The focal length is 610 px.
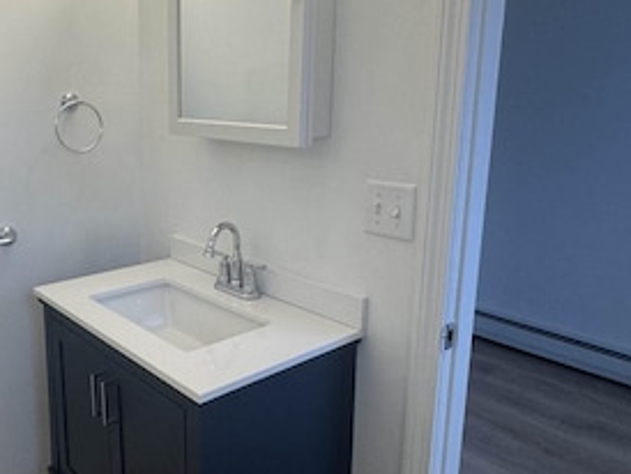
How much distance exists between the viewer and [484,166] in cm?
132

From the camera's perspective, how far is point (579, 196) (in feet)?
11.1

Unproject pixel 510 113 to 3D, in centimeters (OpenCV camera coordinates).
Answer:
(100, -68, 354)

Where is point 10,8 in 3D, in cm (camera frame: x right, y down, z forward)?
(-88, -66, 158)

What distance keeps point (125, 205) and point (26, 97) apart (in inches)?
19.8

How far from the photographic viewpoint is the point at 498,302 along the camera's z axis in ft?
12.3

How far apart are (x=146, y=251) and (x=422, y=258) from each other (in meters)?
1.10

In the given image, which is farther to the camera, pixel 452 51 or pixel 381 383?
pixel 381 383

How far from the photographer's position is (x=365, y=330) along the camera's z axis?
150cm

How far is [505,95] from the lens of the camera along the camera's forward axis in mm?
3531

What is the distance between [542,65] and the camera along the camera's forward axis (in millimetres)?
3395

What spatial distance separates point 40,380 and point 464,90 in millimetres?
1544

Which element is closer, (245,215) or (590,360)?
(245,215)

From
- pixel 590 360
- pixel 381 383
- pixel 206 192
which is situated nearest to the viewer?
pixel 381 383

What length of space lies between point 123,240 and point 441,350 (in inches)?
45.6

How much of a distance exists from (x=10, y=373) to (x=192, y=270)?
67 centimetres

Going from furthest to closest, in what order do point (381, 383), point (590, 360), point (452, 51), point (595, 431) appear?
1. point (590, 360)
2. point (595, 431)
3. point (381, 383)
4. point (452, 51)

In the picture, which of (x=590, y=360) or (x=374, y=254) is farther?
(x=590, y=360)

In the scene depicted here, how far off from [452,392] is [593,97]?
7.64ft

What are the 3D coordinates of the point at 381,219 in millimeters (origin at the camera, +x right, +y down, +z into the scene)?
(130, -43, 1415)

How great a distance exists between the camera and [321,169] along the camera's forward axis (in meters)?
1.51

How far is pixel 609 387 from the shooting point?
3331mm

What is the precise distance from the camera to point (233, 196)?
174 centimetres
